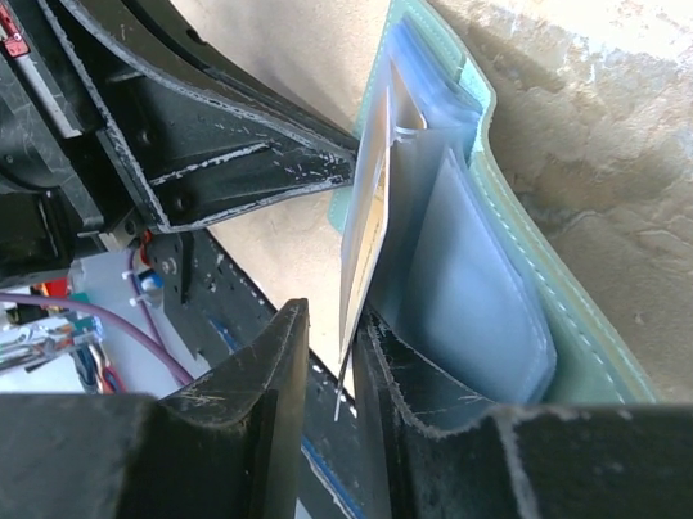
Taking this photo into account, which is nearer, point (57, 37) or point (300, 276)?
point (57, 37)

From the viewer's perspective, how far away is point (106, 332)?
2.270ft

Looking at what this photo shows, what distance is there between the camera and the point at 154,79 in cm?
16.6

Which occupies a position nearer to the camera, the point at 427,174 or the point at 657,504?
the point at 657,504

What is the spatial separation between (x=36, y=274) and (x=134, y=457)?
14.98 inches

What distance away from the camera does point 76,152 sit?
0.578ft

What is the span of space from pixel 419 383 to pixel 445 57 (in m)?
0.10

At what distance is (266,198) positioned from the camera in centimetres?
19.9

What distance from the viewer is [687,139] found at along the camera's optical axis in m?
0.12

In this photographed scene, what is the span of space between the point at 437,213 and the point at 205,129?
0.10 metres

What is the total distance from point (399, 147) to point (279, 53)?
0.14 meters

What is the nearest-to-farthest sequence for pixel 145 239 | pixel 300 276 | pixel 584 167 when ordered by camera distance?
pixel 584 167 → pixel 300 276 → pixel 145 239

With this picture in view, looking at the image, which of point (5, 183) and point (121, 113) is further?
point (5, 183)

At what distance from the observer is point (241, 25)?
0.813 ft

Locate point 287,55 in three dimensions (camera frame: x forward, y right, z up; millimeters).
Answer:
(226, -27, 92)

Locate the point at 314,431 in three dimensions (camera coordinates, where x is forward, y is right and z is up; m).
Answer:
(0.294, -0.019, -0.099)

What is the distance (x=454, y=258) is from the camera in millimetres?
120

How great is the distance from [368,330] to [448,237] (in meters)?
0.03

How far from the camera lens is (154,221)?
198 mm

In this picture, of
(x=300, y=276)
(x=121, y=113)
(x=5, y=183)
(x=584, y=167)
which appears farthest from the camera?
(x=300, y=276)

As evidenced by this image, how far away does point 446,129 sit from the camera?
4.66 inches

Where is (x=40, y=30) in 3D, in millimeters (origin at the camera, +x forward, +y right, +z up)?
(152, -96, 72)

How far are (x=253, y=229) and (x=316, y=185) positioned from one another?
4.20 inches
